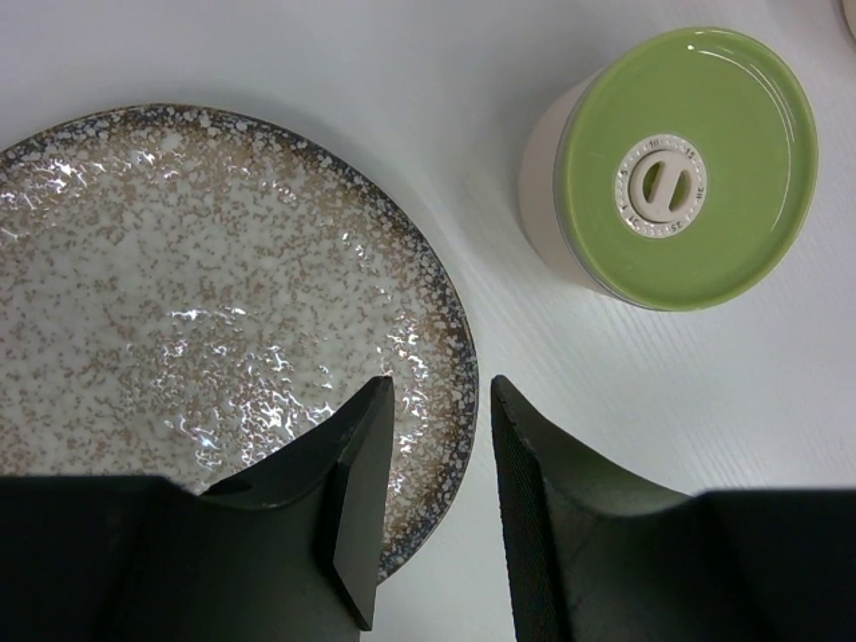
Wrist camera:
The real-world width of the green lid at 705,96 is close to 11.6 centimetres.
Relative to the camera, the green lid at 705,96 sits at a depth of 21.3 centimetres.
